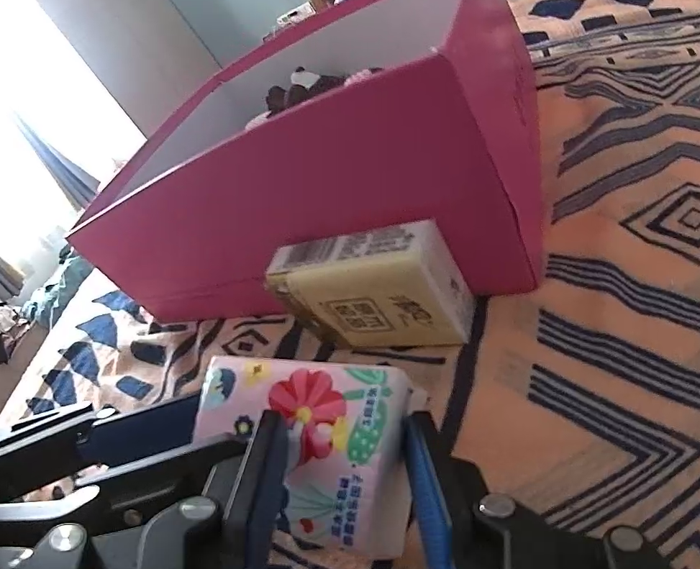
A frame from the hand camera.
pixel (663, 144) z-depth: 18.4 cm
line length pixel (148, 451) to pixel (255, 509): 8.7 cm
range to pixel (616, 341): 14.0 cm
